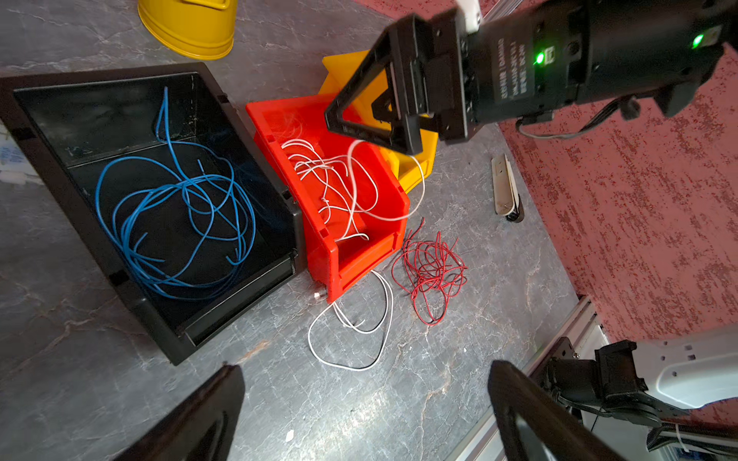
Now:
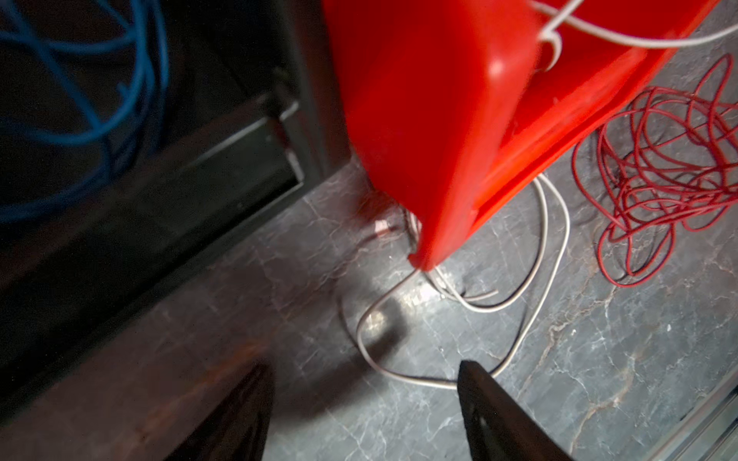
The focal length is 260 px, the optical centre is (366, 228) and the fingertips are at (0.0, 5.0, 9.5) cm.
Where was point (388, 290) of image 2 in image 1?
[320, 321]
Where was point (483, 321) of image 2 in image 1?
[363, 338]
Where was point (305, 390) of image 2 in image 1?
[285, 365]
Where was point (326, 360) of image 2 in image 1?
[294, 352]
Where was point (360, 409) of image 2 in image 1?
[309, 378]
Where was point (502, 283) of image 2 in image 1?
[371, 321]
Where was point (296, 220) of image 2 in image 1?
[284, 292]
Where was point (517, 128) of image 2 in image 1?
[349, 260]
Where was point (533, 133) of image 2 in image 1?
[357, 259]
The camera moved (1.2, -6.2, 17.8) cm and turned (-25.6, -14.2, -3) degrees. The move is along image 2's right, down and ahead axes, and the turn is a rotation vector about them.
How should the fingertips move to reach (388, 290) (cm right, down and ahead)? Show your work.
Same point in image 1: (320, 321)
Lens distortion: small
Without the rotation = (320, 321) rotated by (25.6, 14.2, 3) degrees = (385, 199)
Parallax in y = 199 - 290 = -91 px
Pixels from centre = 199 - 228 = -29 px
Depth = (focal length * move down - pixels from centre * move ahead) / parallax = (260 * (-6.2) - (-29) * 17.8) / (-91) = (-1612 - (-516.2)) / (-91) = -1095.8 / (-91) = 12.0 cm
Right of the camera ~ 1.0 cm
Down from the camera ~ 2.7 cm
Offset = (right, down, depth) - fingertips = (1.0, 2.7, 12.0) - (0.0, 5.0, 9.5) = (1.0, -2.3, 2.5) cm
Between the fingers? no
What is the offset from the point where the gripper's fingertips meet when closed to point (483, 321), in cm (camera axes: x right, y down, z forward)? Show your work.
Same point in image 1: (363, 338)
Lens distortion: small, but non-square pixels can throw off triangulation
Depth by eye ~ 13.1 cm
Right of the camera ~ 5.9 cm
Down from the camera ~ 4.4 cm
Offset = (right, down, depth) - fingertips = (5.9, 4.4, 13.1) - (0.0, 5.0, 9.5) = (5.9, -0.6, 3.6) cm
Between the fingers? no
